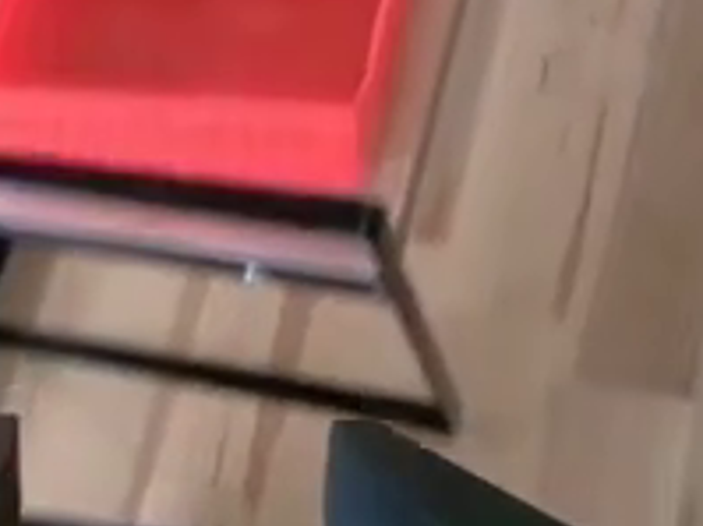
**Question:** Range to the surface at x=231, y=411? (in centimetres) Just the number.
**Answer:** 44.4

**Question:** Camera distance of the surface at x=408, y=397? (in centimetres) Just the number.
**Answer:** 43.6

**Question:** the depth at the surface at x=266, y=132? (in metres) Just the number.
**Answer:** 0.268

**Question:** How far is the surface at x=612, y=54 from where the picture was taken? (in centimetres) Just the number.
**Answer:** 48.8

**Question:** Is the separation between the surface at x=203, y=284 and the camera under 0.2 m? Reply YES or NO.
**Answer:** NO.

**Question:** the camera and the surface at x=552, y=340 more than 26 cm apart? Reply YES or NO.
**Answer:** YES.

